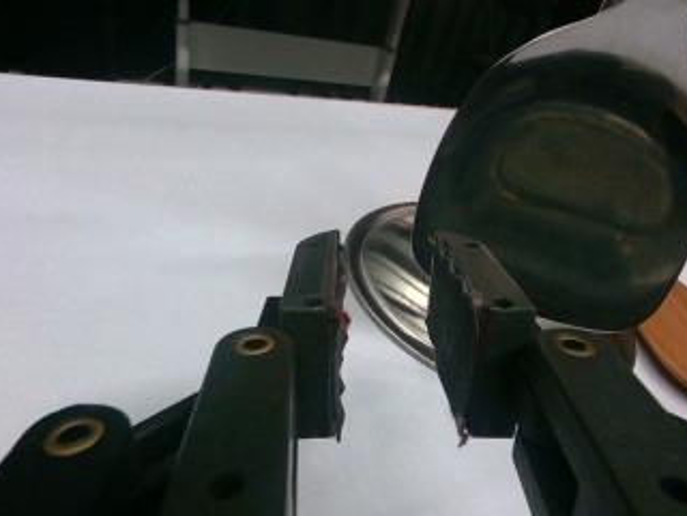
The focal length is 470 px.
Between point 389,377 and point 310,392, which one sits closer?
point 310,392

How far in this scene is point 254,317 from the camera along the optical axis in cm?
18.2

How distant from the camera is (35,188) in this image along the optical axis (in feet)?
0.71

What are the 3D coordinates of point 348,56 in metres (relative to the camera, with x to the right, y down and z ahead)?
(0.018, -0.719, 1.659)

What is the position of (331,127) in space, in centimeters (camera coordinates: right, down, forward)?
(-0.9, -10.1, 36.0)

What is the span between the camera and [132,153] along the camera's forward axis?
262 millimetres

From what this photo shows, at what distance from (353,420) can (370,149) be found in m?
0.23

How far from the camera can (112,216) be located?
0.21 metres

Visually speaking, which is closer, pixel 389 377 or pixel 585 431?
pixel 585 431

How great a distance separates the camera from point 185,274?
7.58 inches

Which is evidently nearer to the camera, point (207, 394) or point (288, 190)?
point (207, 394)

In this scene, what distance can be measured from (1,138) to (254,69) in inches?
57.49

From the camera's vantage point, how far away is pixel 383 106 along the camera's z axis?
43.2 cm

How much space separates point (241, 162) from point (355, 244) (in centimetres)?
9.9

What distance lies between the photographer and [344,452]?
0.14m

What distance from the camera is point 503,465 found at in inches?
6.00

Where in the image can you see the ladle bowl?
(576, 183)

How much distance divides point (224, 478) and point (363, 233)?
7.71 inches
